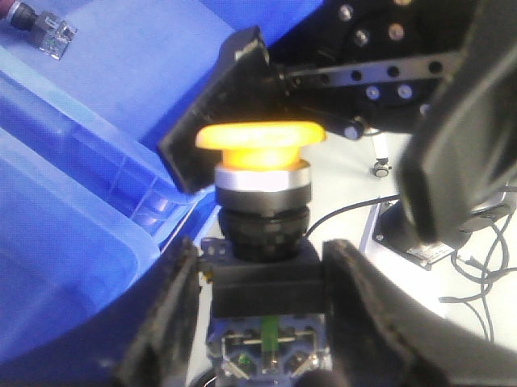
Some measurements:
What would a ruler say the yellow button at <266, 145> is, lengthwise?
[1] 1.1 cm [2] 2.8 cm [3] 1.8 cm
[2] 2.8 cm
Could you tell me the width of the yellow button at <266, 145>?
1.2 cm
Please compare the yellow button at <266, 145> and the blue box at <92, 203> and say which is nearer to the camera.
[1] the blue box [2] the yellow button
[2] the yellow button
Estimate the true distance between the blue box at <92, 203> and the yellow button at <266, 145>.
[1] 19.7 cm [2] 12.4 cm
[1] 19.7 cm
